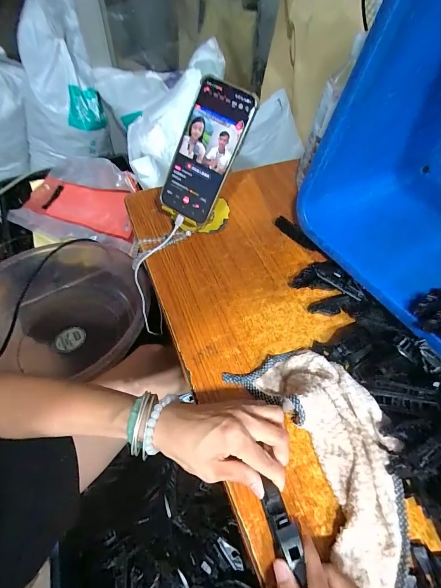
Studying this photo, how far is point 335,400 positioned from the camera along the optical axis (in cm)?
30.4

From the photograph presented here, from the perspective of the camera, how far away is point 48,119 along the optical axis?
37.15 inches

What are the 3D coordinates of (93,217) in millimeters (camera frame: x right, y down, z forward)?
(-364, -219, 845)

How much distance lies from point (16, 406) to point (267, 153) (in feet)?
2.350

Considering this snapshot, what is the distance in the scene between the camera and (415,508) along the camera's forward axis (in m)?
0.280

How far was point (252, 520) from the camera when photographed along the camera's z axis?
0.264 meters

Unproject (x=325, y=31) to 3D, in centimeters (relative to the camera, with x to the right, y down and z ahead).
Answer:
(35.2, -88.0, 98.9)

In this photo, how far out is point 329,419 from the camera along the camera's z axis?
292mm

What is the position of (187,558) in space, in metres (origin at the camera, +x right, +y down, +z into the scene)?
(-0.056, 0.447, 0.498)

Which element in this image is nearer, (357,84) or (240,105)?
(357,84)

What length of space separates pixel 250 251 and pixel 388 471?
0.305 meters

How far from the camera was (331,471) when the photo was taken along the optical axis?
28.2cm

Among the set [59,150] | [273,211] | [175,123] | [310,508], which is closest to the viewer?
[310,508]

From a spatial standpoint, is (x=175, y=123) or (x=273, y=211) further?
(x=175, y=123)

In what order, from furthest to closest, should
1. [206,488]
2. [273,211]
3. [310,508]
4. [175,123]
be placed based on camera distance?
[175,123]
[206,488]
[273,211]
[310,508]

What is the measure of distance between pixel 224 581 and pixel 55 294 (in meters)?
0.659

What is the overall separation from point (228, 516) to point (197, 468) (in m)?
0.399

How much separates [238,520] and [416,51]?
19.36 inches

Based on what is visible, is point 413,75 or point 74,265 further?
point 74,265

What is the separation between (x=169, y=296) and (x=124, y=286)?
338mm

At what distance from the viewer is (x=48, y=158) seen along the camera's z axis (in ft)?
3.362

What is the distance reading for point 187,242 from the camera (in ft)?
1.439

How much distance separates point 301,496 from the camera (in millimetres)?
277
